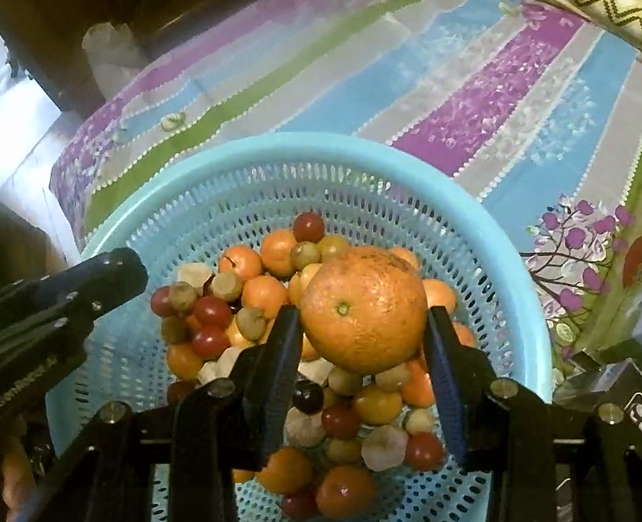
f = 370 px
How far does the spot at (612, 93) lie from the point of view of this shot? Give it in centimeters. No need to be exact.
36 centimeters
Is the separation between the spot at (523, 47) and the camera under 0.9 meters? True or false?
True
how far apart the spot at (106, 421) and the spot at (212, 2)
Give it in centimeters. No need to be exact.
107 centimeters
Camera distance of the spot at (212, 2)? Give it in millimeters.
805 millimeters
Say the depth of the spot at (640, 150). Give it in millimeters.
317 millimeters
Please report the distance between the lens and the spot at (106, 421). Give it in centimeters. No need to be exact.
7 centimeters
